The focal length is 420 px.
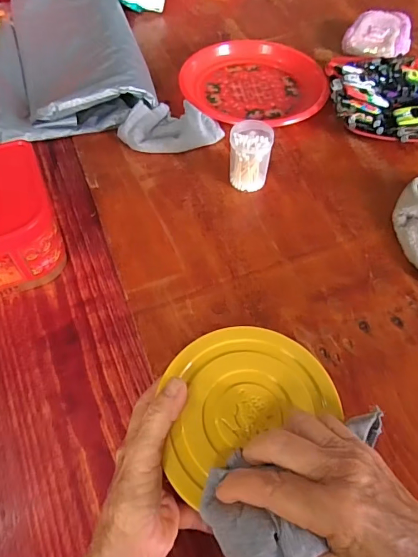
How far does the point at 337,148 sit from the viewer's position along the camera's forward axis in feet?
2.005

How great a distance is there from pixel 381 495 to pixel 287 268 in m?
0.292

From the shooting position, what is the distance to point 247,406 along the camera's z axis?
0.308 metres

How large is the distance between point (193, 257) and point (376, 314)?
21.7 cm

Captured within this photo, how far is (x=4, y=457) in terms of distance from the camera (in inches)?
15.19

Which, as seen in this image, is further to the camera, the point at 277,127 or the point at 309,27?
the point at 309,27

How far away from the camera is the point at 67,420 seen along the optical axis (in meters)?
0.403

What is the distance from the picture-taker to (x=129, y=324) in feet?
1.501

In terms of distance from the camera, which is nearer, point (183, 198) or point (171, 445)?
point (171, 445)

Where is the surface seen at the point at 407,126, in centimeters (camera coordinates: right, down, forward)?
(27.4, -20.9, 57.8)

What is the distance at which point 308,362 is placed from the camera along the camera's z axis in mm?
323

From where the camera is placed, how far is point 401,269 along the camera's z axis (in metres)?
0.494

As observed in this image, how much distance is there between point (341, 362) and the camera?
431mm

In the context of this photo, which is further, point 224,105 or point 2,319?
point 224,105

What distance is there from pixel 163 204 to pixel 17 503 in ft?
1.184

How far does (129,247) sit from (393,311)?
0.314 m

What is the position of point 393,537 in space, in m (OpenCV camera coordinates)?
(0.096, 0.134, 0.218)

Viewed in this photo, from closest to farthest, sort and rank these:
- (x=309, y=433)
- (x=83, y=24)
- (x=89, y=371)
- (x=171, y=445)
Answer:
(x=309, y=433)
(x=171, y=445)
(x=89, y=371)
(x=83, y=24)

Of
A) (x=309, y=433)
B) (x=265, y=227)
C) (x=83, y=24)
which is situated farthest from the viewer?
(x=83, y=24)

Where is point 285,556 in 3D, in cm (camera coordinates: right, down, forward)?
(4.1, 14.8, 22.4)

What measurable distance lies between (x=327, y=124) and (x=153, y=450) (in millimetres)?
540

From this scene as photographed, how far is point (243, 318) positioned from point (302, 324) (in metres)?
0.063

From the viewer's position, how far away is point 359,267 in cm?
49.6
